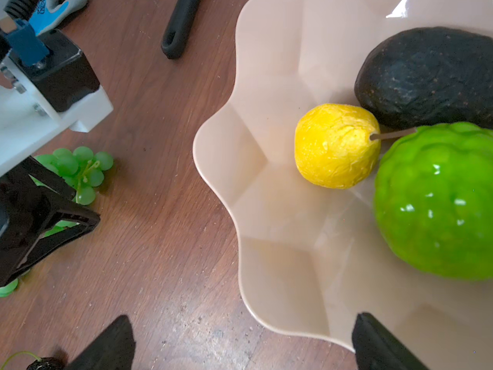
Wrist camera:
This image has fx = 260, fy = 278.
> would the gripper's fingertips end up beyond the blackish avocado @ <438, 74> after going 40 mm forward? Write 1 for yes and 0 for no.
0
> So, are my fingers currently left of the blackish avocado @ <438, 74>? Write 1 for yes and 0 for no.
1
> To get to the yellow lemon @ <337, 153> in this view, which way must the blackish avocado @ <438, 74> slide, left or right?
Left
